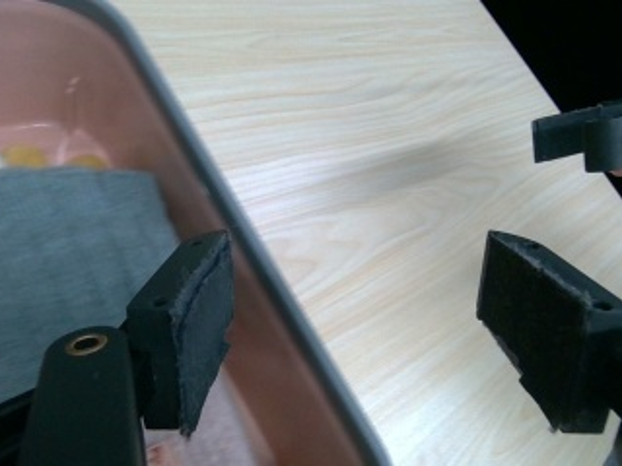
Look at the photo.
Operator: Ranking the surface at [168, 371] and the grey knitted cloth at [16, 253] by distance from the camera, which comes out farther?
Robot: The grey knitted cloth at [16, 253]
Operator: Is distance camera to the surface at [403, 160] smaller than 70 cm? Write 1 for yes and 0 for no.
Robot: 1
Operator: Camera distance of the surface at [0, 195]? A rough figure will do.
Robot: About 17 cm
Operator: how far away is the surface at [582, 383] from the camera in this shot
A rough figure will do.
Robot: About 6 cm
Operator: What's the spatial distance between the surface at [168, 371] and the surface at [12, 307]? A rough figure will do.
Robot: About 10 cm
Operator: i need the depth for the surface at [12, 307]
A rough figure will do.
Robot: About 14 cm
